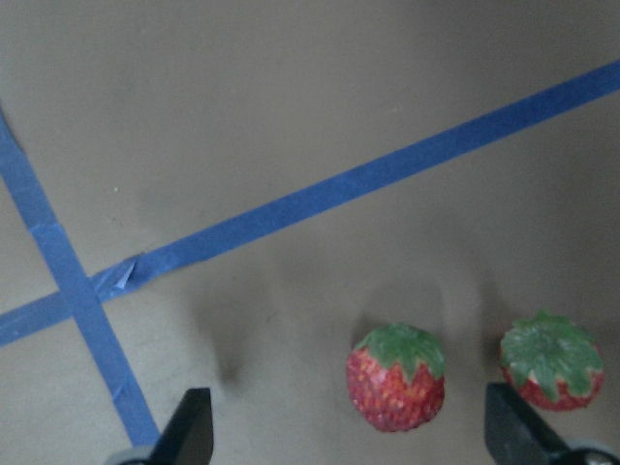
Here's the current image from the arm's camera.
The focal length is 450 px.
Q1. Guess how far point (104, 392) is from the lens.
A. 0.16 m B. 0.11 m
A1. A

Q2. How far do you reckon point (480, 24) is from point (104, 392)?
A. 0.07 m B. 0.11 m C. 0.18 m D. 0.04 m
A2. C

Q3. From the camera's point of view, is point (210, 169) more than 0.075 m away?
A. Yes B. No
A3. A

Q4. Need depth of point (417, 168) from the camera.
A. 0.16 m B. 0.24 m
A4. A

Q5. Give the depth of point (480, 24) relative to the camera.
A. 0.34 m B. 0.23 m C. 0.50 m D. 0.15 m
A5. D

